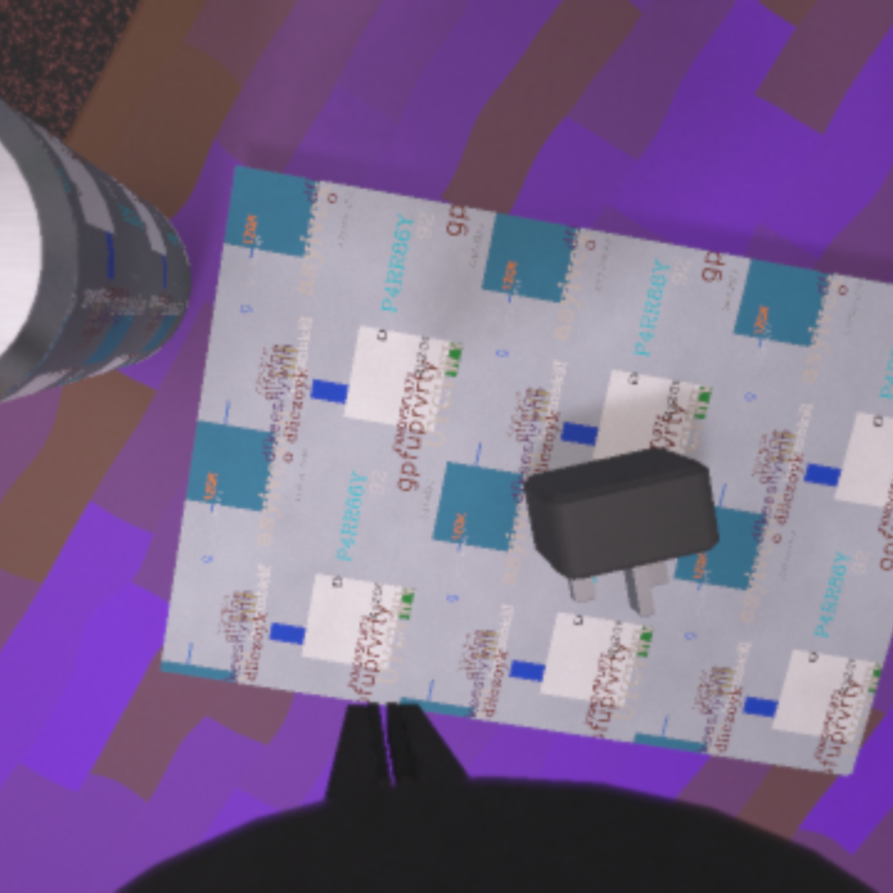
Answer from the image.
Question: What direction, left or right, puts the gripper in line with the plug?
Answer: right

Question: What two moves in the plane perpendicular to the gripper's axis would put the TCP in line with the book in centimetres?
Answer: right: 5 cm, up: 5 cm

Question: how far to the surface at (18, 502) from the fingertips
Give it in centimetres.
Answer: 16 cm

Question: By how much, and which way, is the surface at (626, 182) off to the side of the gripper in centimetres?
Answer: right: 8 cm

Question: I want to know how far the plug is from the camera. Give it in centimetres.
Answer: 22 cm

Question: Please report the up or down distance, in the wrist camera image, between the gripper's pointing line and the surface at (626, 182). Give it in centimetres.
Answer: up: 11 cm

